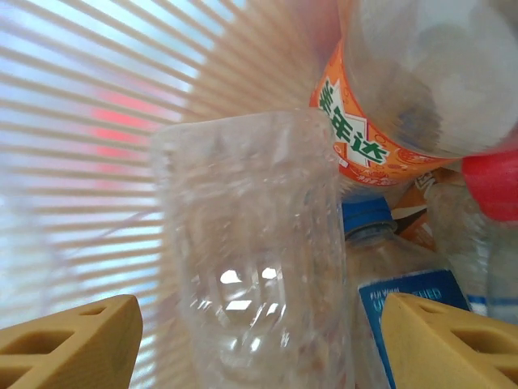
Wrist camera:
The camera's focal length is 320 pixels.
(1) On which side, left or right, of the fingers is the orange-labelled bottle at <381, 122>?
[A] left [B] right
Solution: B
(2) L/R offset to the blue-labelled bottle at <437, 285> from the tips?
[A] right 3 inches [B] left 3 inches
Solution: A
(3) Work out how far the gripper fingertips are from the red cap at <490, 181>.
[A] 1 inch [B] 2 inches [C] 3 inches [D] 5 inches
Solution: C
(4) What advance is still needed to bring the fingertips level with the blue-labelled bottle at <437, 285>? Round it.
Solution: 1 inch
